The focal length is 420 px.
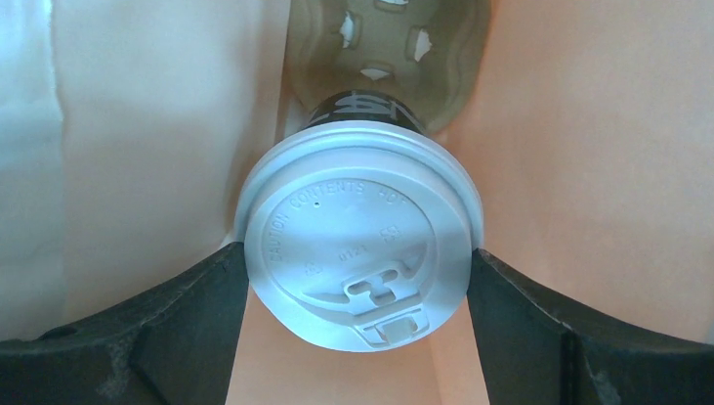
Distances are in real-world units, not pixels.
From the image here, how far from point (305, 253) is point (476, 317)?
57 mm

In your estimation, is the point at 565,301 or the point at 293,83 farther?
the point at 293,83

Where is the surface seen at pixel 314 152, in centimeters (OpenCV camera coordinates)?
(-1.3, -1.5, 12.8)

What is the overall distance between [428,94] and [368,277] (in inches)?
4.36

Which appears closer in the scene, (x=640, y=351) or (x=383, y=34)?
(x=640, y=351)

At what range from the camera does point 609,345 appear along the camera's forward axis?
62mm

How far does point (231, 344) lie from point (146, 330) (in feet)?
0.170

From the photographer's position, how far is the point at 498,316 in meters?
0.110

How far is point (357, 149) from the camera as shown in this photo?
0.416ft

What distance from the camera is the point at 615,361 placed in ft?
0.194

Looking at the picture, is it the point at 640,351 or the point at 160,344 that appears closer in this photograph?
the point at 640,351

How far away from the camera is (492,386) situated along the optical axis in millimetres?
115

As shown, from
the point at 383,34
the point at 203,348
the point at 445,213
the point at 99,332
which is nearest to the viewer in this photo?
the point at 99,332

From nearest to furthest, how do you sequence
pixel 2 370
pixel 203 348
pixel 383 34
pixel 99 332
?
pixel 2 370 < pixel 99 332 < pixel 203 348 < pixel 383 34

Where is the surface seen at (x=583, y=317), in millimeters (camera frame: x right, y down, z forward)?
(45, 23, 82)

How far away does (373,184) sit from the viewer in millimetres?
125

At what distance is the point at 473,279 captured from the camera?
0.135m

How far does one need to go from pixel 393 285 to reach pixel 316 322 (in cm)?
2.8

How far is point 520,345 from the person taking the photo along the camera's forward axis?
9.5cm

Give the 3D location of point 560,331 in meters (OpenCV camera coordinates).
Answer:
(0.037, 0.024, 0.076)

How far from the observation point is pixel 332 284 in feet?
0.462

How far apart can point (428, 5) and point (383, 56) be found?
0.100 feet

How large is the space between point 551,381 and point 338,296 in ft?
0.251
